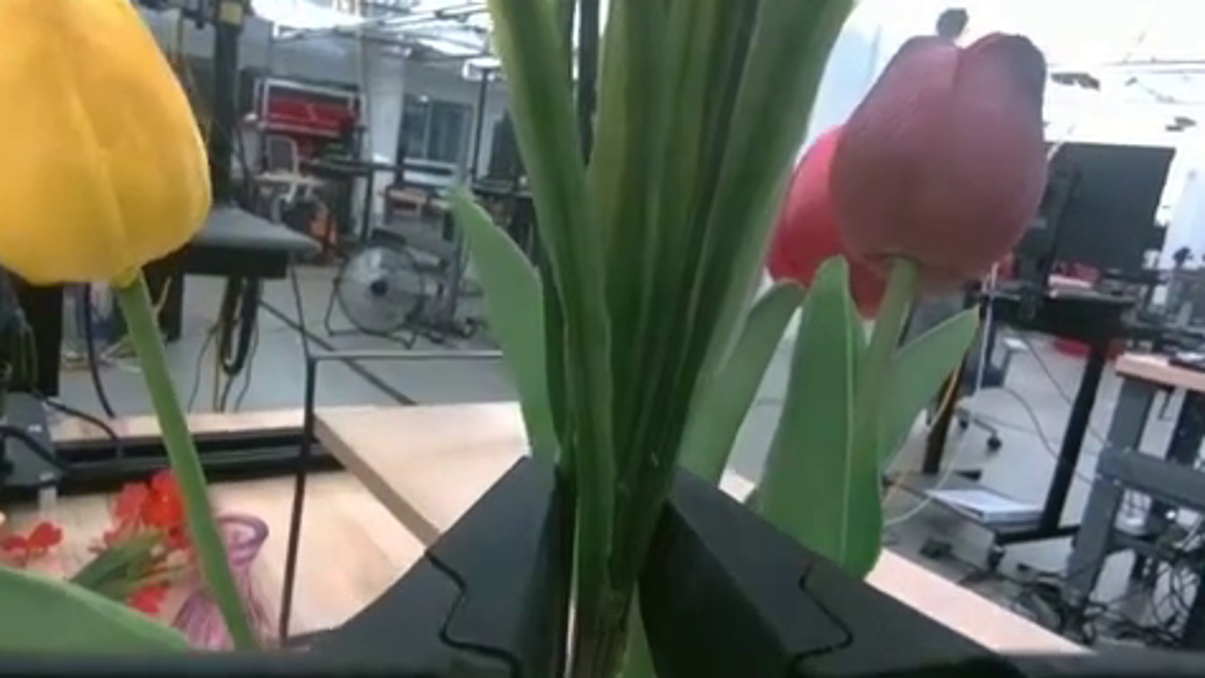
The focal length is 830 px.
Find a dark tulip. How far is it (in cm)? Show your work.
Position in the image: (937, 176)
Endpoints: (938, 39), (938, 285)
Size in the image = 285 - 39 = 246 px
Physical size ≈ 4.4 cm
Depth = focal length × physical size / size in the image = 830 × 4.4 / 246 = 14.8 cm
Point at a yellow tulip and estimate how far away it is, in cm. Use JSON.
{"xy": [64, 125], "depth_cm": 10.7}
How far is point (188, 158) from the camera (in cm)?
12.1
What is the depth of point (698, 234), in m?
0.09
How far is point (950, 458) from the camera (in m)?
3.56
